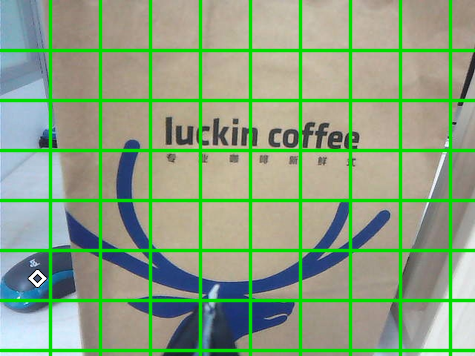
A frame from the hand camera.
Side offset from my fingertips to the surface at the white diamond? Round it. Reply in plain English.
Seen from the wrist camera, the surface at the white diamond is offset from the fingertips by 0.19 m left.
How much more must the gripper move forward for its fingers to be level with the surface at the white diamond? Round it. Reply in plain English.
The axial distance from the jaws to the surface at the white diamond is 0.17 m.
